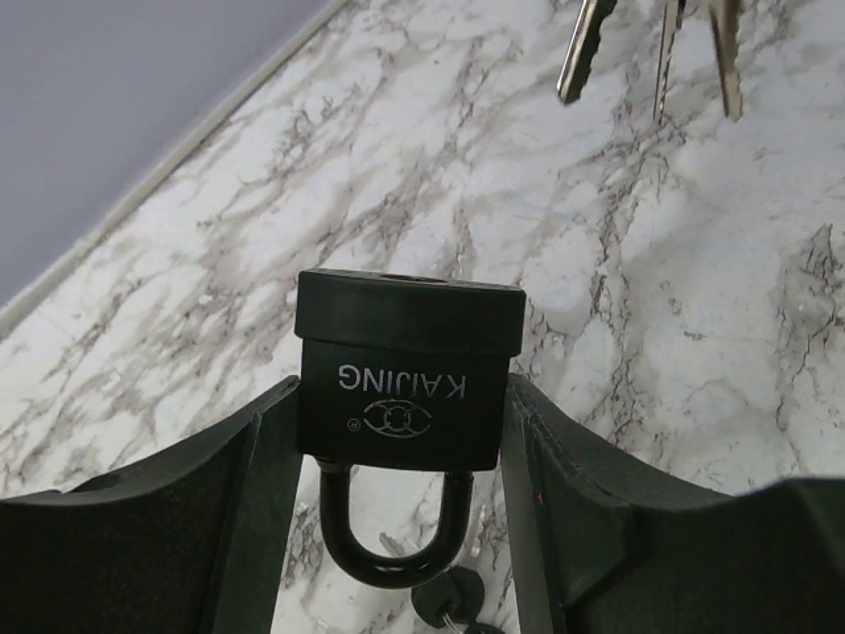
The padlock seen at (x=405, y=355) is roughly 5cm across.
